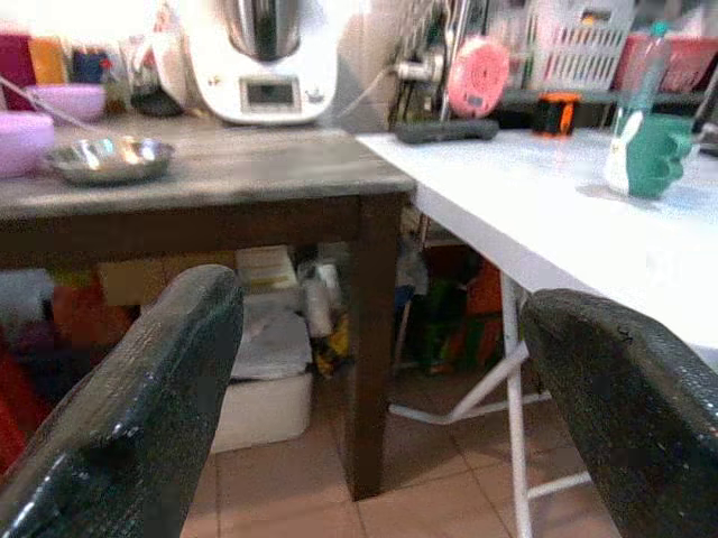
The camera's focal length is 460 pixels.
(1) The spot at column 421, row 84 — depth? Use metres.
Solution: 1.024 metres
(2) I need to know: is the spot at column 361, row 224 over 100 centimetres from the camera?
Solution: no
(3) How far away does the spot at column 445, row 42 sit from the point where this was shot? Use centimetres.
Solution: 91.5 centimetres
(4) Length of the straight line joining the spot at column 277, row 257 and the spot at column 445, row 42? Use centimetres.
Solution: 64.1 centimetres
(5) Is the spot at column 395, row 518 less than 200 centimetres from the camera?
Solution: yes
